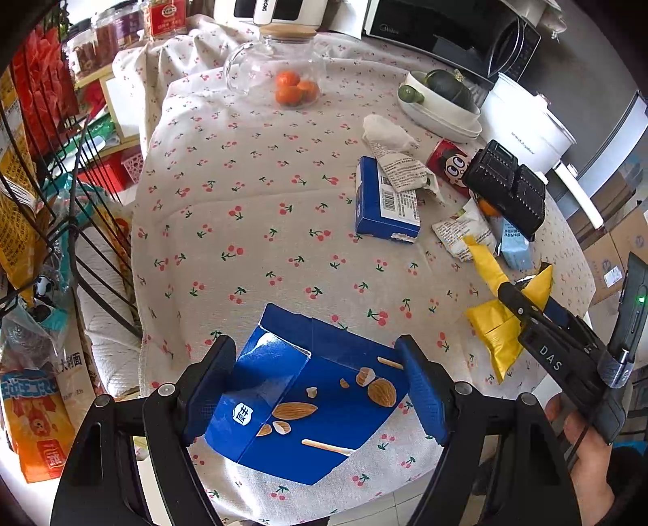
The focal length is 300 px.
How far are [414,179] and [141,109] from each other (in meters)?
0.492

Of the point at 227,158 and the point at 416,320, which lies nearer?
the point at 416,320

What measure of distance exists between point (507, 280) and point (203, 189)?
30.0 centimetres

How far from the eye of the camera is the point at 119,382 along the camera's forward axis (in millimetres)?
127

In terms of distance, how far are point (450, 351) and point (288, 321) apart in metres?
0.167

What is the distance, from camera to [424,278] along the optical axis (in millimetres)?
217

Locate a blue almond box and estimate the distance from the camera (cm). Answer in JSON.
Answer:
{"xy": [307, 404], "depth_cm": 8.1}

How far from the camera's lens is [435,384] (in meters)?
0.067

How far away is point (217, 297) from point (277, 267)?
53mm

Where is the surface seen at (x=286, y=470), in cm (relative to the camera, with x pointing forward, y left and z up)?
(8.6, 1.3, -8.8)

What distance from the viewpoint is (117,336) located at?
140mm

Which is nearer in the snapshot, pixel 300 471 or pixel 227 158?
pixel 300 471

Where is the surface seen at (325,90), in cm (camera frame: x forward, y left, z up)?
(35.3, -1.6, 32.2)

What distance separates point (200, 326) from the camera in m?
0.164

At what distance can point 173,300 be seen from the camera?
0.569 feet

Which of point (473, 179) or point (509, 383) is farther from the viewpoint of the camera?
point (473, 179)

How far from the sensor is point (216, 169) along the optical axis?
0.231 m

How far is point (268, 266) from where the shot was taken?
195 millimetres
